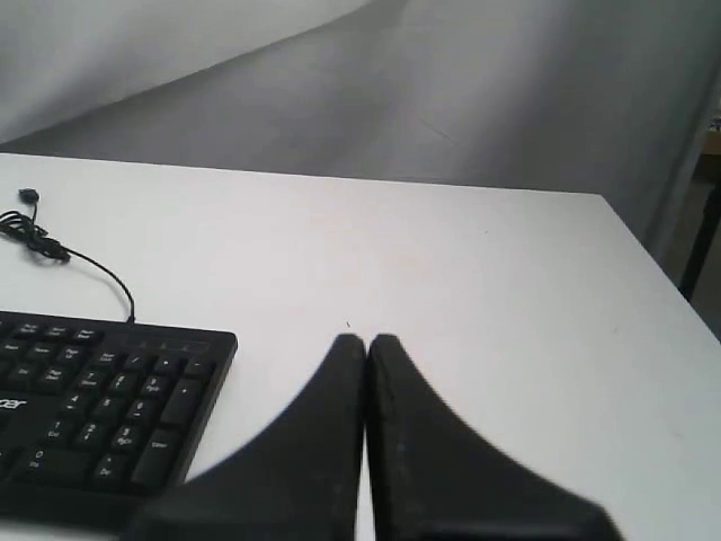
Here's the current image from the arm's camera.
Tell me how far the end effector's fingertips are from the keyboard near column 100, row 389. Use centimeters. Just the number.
26.7
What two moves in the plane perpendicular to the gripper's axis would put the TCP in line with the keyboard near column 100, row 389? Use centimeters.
left by 15.3 and down by 12.1
